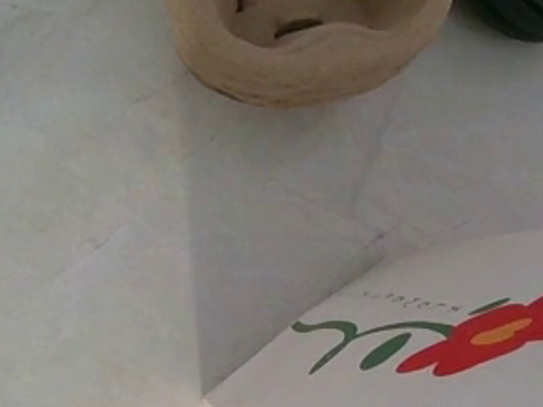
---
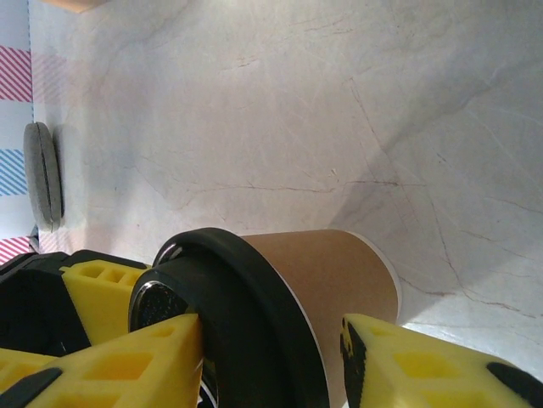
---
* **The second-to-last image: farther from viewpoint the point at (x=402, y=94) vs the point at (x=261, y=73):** the point at (x=402, y=94)
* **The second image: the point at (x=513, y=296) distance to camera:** 13 centimetres
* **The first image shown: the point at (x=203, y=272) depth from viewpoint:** 33 centimetres
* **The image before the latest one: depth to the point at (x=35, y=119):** 33 centimetres
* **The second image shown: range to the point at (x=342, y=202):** 18 centimetres
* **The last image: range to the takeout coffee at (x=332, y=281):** 12 centimetres
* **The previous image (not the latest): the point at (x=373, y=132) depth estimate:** 36 centimetres
